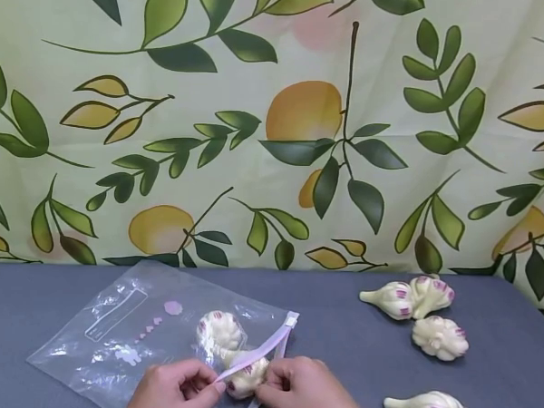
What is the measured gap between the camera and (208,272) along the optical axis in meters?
0.740

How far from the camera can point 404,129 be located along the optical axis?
65.6 centimetres

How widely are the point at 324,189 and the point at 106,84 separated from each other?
14.70 inches

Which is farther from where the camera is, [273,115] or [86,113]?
[273,115]

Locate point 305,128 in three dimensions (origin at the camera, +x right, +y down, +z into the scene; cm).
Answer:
(4.3, -11.5, 58.8)

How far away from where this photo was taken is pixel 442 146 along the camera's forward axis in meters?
0.684

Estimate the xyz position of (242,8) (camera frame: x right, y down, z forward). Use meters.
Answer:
(-0.033, -0.251, 0.474)

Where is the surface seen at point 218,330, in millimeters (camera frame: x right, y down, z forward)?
(-73, 188, 575)

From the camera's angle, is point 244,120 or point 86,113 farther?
point 244,120

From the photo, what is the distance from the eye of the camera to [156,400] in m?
0.439

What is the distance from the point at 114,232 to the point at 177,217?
0.113 meters

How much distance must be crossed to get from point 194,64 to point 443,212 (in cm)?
48.9

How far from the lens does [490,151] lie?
684 millimetres

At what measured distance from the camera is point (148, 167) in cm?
60.0

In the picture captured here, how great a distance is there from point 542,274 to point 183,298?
1.909 feet

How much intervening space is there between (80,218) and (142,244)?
4.63 inches

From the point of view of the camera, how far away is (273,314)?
626mm

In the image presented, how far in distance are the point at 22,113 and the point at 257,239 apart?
1.414 ft

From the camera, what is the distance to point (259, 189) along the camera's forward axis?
65.8 cm

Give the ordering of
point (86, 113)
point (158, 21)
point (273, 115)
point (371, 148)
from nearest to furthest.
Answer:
point (158, 21)
point (86, 113)
point (273, 115)
point (371, 148)

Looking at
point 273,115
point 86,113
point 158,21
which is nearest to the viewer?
point 158,21

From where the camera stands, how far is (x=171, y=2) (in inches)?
17.79
